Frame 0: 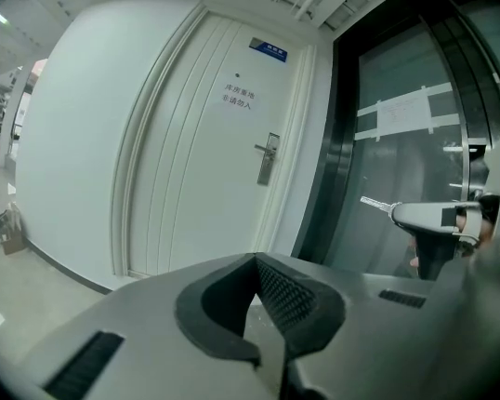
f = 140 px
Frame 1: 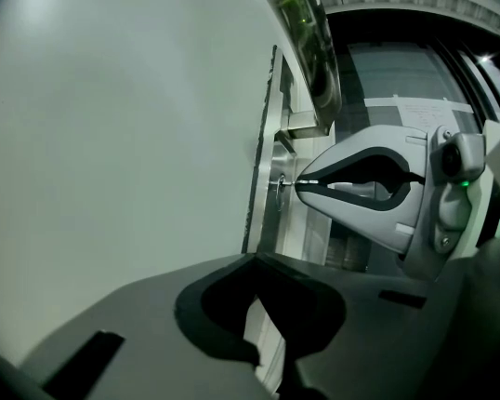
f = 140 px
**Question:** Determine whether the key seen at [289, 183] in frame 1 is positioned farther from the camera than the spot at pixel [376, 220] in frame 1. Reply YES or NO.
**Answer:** YES.

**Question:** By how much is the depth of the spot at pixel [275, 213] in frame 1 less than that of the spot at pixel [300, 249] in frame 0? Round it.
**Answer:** 0.79 metres.

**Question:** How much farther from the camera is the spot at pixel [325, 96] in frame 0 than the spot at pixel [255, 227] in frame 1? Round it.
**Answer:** 0.70 metres.

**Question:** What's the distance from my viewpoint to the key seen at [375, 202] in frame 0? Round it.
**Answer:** 0.61 metres.

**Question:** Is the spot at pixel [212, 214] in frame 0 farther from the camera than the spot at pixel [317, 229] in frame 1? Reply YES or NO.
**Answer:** YES.

